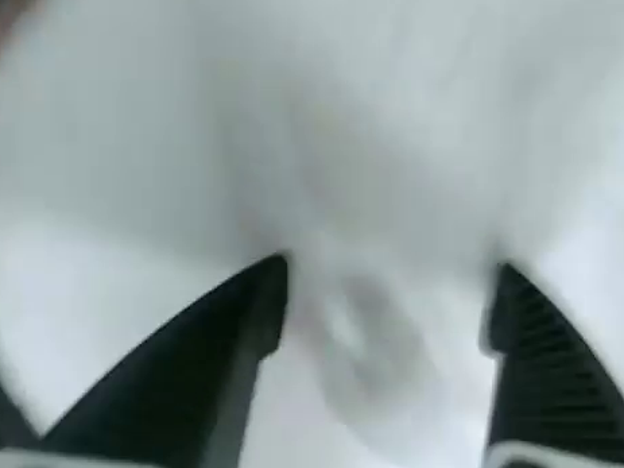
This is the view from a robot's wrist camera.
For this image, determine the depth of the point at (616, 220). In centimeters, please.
Looks like 11.2 cm.
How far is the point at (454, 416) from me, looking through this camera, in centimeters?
The camera is 14.5 cm from the point at (454, 416).
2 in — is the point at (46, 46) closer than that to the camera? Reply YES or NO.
NO.
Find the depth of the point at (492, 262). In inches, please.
Around 4.7 in.
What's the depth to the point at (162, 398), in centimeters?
That's 9.2 cm.
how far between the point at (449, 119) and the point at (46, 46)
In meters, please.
approx 0.070 m
